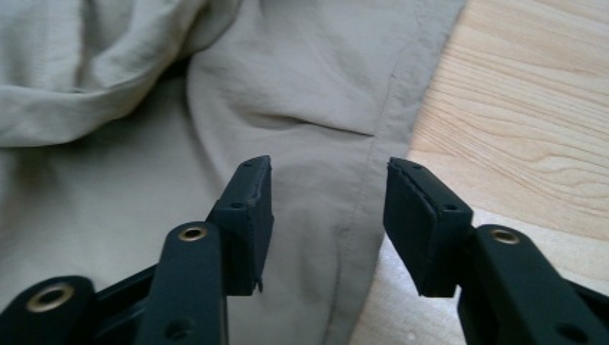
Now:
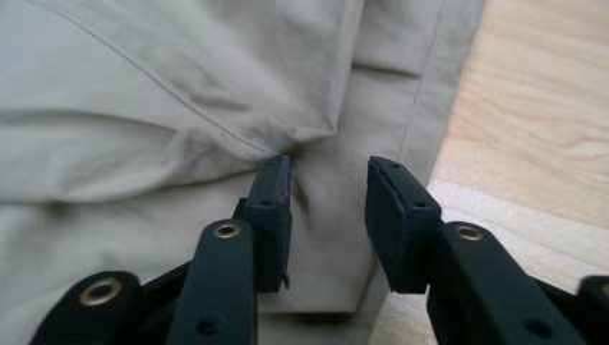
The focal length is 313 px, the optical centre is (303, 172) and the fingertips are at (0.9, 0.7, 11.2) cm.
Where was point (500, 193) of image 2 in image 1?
[474, 202]
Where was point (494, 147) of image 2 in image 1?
[469, 161]
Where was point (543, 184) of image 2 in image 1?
[513, 194]
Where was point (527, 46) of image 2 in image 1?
[494, 73]
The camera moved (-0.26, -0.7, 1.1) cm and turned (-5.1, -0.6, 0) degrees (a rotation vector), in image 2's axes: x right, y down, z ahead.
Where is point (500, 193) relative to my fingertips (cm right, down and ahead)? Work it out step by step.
Match in image 1: (474, 202)
Lens distortion: small
With the camera's turn undone = (474, 202) rotated by (5.1, 0.6, 0) degrees = (477, 174)
Parallax in x = 477 - 500 = -23 px
Pixels from centre = 477 - 303 = 174 px
Depth = (focal length * move right - pixels from centre * move ahead) / parallax = (313 * (-0.26) - 174 * 1.1) / (-23) = (-81.38 - 191.4) / (-23) = -272.78 / (-23) = 11.9 cm
Right of the camera = (x - centre x) * depth / focal length = (500 - 303) * 11.9 / 313 = 7.5 cm
Down from the camera = (y - centre y) * depth / focal length = (193 - 172) * 11.9 / 313 = 0.8 cm
From the fingertips = (right, down, depth) - fingertips = (7.5, 0.8, 11.9) - (0.9, 0.7, 11.2) = (6.6, 0.1, 0.7) cm
Between the fingers? no
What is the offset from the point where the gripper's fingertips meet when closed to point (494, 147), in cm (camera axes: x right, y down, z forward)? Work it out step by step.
Match in image 1: (469, 161)
Lens distortion: small
With the camera's turn undone = (469, 161) rotated by (5.1, 0.6, 0) degrees = (474, 133)
Parallax in x = 474 - 494 = -20 px
Pixels from centre = 474 - 303 = 171 px
Depth = (focal length * move right - pixels from centre * move ahead) / parallax = (313 * (-0.26) - 171 * 1.1) / (-20) = (-81.38 - 188.1) / (-20) = -269.48 / (-20) = 13.5 cm
Right of the camera = (x - centre x) * depth / focal length = (494 - 303) * 13.5 / 313 = 8.2 cm
Down from the camera = (y - centre y) * depth / focal length = (147 - 172) * 13.5 / 313 = -1.1 cm
From the fingertips = (right, down, depth) - fingertips = (8.2, -1.1, 13.5) - (0.9, 0.7, 11.2) = (7.3, -1.8, 2.3) cm
Between the fingers? no
